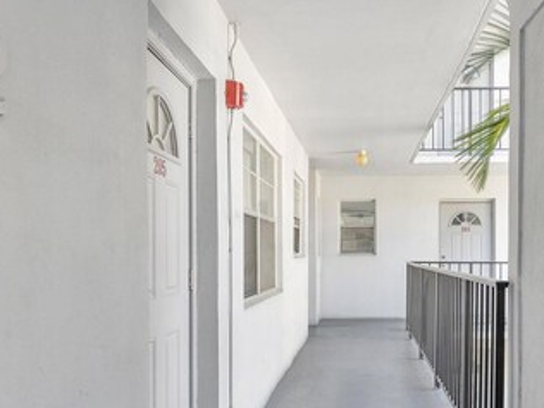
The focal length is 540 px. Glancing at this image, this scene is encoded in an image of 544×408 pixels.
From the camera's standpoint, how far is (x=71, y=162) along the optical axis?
1512 mm

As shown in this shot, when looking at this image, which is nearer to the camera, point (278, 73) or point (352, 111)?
point (278, 73)

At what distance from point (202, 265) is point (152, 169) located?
2.02 feet

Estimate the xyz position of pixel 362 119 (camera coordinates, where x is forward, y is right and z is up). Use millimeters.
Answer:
(5316, 902, 817)

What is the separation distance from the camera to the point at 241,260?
333cm

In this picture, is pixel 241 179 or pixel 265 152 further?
pixel 265 152

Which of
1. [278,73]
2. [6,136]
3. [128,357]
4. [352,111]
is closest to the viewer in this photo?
[6,136]

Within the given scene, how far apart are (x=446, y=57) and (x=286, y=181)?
228 cm

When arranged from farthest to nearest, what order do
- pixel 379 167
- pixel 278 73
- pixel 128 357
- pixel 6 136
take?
pixel 379 167, pixel 278 73, pixel 128 357, pixel 6 136

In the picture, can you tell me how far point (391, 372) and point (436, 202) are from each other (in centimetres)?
454

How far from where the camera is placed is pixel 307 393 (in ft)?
13.8

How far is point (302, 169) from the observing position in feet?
22.3

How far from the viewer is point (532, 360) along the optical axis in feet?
6.32

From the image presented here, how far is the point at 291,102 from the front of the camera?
188 inches

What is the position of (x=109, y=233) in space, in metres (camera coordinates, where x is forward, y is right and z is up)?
(1.70, -0.47, -0.09)

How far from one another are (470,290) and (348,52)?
1710mm

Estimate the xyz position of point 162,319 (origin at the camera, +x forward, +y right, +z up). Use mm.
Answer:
(2420, -459, -506)

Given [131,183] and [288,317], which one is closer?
[131,183]

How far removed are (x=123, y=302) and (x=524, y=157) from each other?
160 centimetres

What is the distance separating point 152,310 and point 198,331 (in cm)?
49

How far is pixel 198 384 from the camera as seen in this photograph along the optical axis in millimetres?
2745

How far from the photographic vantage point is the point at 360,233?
9006 mm

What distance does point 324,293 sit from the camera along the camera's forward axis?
29.5 ft
